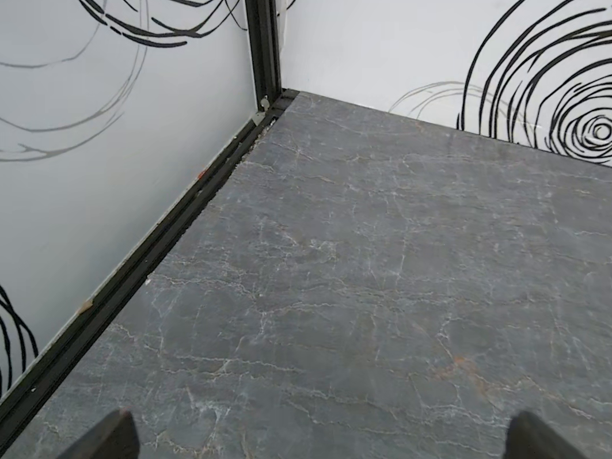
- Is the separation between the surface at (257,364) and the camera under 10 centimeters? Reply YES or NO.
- NO
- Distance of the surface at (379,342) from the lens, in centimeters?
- The surface at (379,342) sits about 30.3 centimeters away.
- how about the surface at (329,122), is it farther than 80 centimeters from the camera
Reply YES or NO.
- NO
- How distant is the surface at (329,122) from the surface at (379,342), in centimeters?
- It's about 27.9 centimeters.
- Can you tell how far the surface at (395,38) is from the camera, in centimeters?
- Depth: 47.8 centimeters.
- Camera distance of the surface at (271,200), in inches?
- 15.8 inches, roughly.
